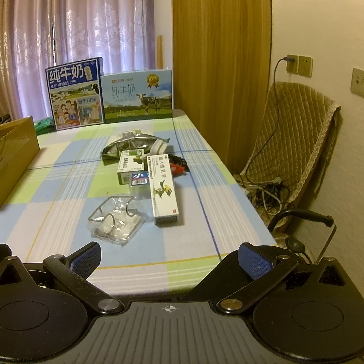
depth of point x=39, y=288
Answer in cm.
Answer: 5cm.
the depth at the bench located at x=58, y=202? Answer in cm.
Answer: 38cm.
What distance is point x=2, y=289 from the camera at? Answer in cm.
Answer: 4cm.
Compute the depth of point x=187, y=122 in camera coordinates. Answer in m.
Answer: 0.79m.
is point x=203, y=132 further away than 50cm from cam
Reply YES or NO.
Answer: YES.
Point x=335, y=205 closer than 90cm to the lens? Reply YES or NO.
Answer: YES.
